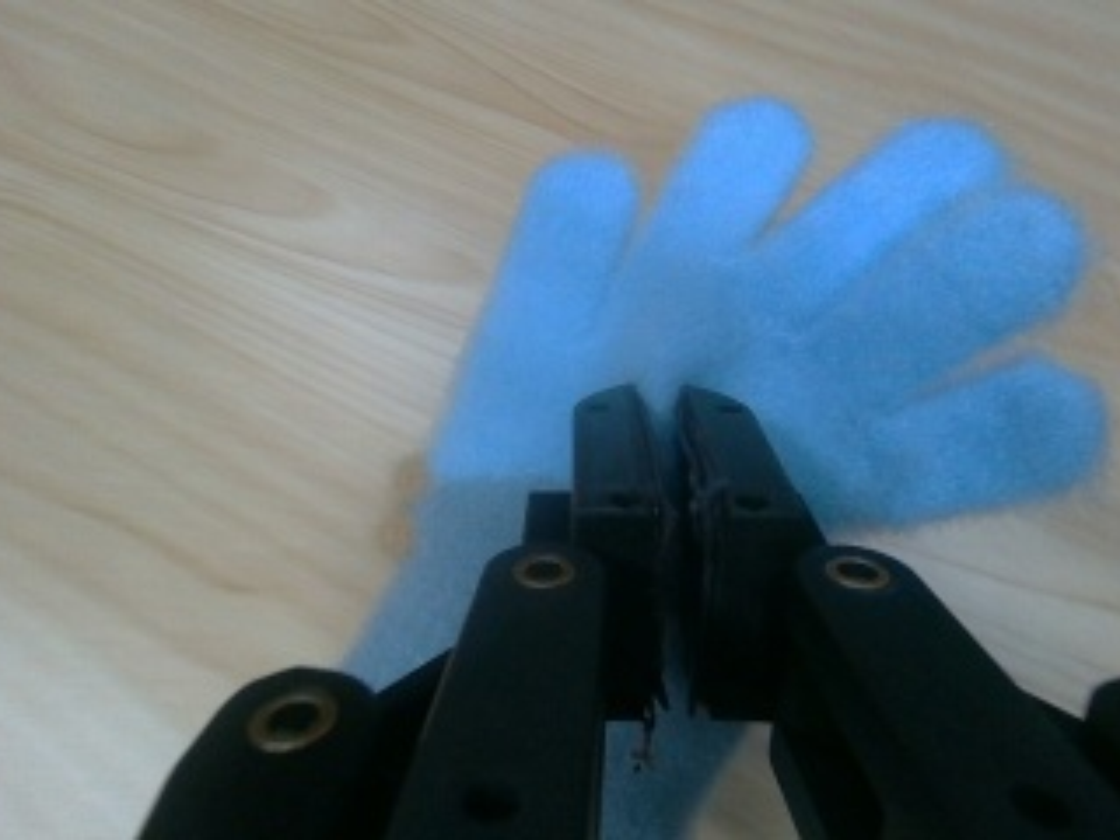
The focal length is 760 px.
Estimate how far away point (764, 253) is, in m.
0.190
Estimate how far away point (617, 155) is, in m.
0.213
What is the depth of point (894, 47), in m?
0.228
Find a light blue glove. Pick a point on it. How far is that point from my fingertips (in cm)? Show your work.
Where the fingertips would meet: at (640, 463), depth ~ 11.2 cm
Light blue glove: at (824, 313), depth ~ 18.2 cm
Forward = object depth - fingertip depth = 18.2 - 11.2 = 7.0 cm
Right of the fingertips ~ 5.0 cm
Down from the fingertips ~ -3.2 cm
Total distance = sqrt(forward**2 + right**2 + down**2) = sqrt(7.0**2 + 5.0**2 + (-3.2)**2) = 9.2 cm
